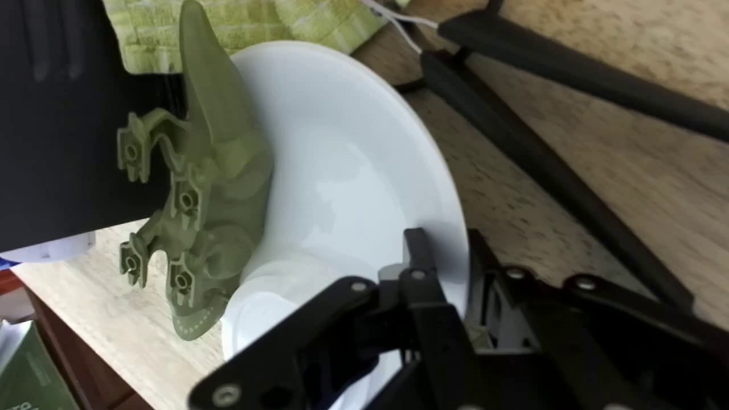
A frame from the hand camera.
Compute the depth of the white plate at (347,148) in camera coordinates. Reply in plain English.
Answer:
The white plate at (347,148) appears at a camera distance of 6.7 inches.
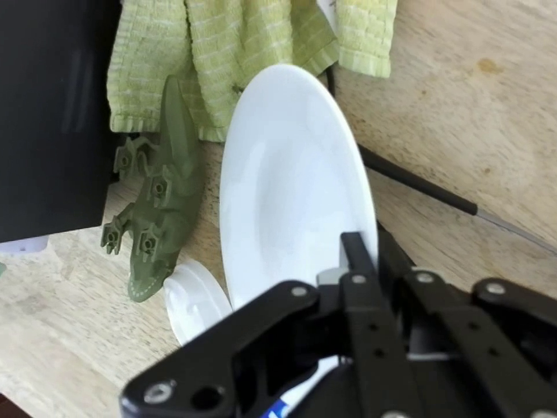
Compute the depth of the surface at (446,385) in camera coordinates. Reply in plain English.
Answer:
The surface at (446,385) appears at a camera distance of 3.4 inches.
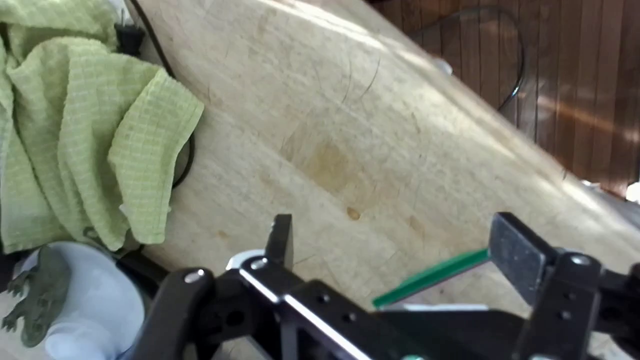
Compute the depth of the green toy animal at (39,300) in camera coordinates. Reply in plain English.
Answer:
The green toy animal at (39,300) appears at a camera distance of 18.0 inches.
